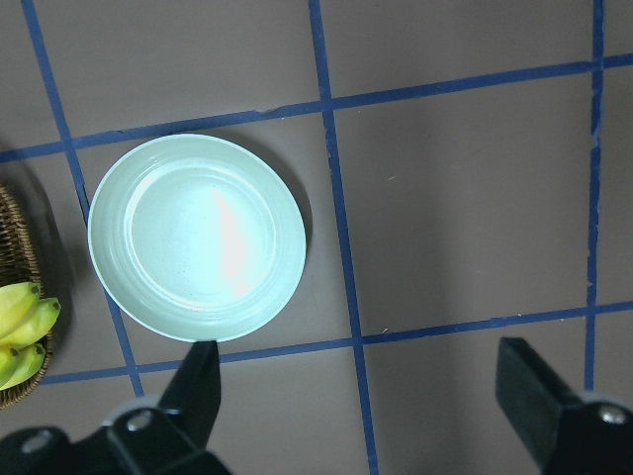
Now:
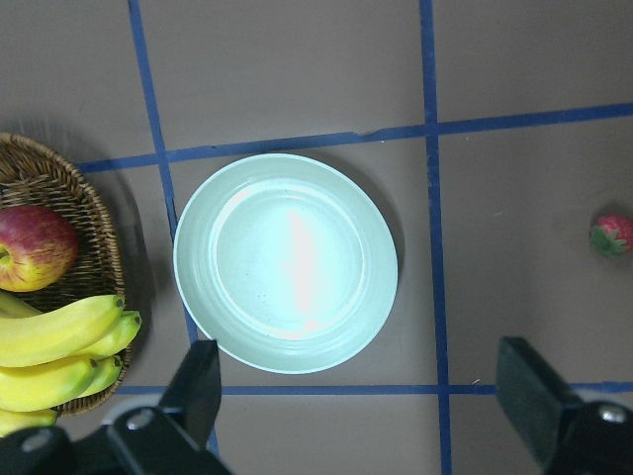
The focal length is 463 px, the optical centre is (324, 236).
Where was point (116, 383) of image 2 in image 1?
[40, 372]
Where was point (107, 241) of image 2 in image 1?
[17, 232]
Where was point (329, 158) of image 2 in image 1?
[234, 136]
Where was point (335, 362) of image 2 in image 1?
[256, 327]
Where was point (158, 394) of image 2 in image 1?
[87, 379]
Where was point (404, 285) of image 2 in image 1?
[313, 249]
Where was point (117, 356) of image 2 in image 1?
[38, 344]
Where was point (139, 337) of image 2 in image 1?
[61, 323]
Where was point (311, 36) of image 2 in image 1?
[206, 20]
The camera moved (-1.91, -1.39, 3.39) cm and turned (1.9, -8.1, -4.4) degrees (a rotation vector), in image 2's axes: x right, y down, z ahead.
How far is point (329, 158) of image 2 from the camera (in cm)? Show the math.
Same point in image 1: (234, 136)
Lens distortion: small
Without the rotation = (234, 136) rotated by (-1.9, 8.1, 4.4) degrees = (308, 149)
Shift in x = 308 − 329 = -21 px
Pixels from centre = 308 − 324 = -16 px
Depth = (focal length × move right − pixels from centre × move ahead) ÷ shift = (463 × (-1.91) − (-16) × 3.39) ÷ (-21) = (-884.33 − (-54.24)) ÷ (-21) = -830.09 ÷ (-21) = 39.5 cm
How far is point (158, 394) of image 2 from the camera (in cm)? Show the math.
Same point in image 1: (87, 379)
Lens distortion: small
Without the rotation = (87, 379) rotated by (-1.9, 8.1, 4.4) degrees = (153, 371)
Shift in y = 371 − 394 = -23 px
Pixels from centre = 371 − 236 = 135 px
Depth = (focal length × move down − pixels from centre × move ahead) ÷ shift = (463 × (-1.39) − 135 × 3.39) ÷ (-23) = (-643.57 − 457.65) ÷ (-23) = -1101.22 ÷ (-23) = 47.9 cm
